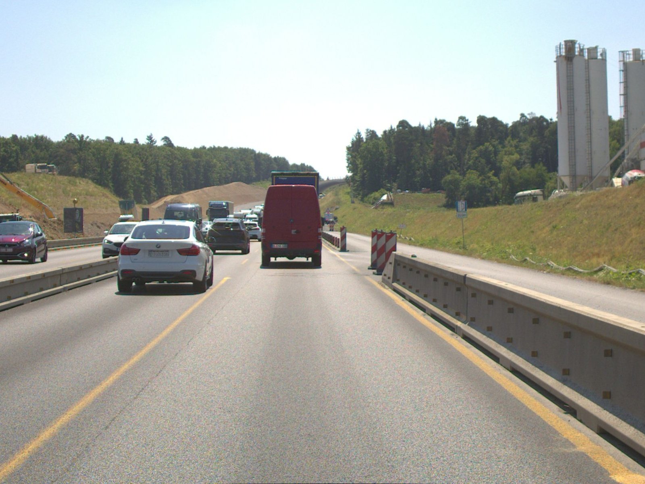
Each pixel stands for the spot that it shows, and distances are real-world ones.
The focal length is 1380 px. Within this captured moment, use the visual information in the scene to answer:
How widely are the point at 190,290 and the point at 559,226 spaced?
43343mm

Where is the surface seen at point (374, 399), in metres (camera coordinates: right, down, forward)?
(0.44, 1.32, 11.66)

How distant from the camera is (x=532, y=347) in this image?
13730mm

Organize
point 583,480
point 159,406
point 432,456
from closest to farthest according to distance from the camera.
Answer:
point 583,480 < point 432,456 < point 159,406

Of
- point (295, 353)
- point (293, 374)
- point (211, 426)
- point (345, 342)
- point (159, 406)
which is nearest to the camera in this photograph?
point (211, 426)

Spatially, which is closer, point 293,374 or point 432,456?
point 432,456

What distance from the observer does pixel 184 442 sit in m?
9.50

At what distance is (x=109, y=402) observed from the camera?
11409 mm

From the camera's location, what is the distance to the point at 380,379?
13.1 m

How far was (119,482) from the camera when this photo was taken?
797 cm

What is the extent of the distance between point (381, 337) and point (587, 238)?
137 feet

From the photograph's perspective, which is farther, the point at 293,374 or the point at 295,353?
the point at 295,353

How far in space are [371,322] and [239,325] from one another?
2.02m

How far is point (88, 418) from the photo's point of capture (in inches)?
418

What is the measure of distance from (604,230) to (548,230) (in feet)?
38.7

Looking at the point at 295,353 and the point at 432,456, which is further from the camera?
the point at 295,353

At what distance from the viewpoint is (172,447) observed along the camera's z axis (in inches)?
364

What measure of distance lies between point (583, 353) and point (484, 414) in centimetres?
99

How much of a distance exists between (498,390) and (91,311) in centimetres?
1119

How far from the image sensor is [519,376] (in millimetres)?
13493

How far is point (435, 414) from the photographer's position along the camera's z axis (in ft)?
35.4

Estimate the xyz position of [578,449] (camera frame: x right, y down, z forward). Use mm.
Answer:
(1716, 1384, 9275)

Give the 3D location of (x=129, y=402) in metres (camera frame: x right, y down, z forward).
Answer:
(-1.59, 1.31, 11.36)
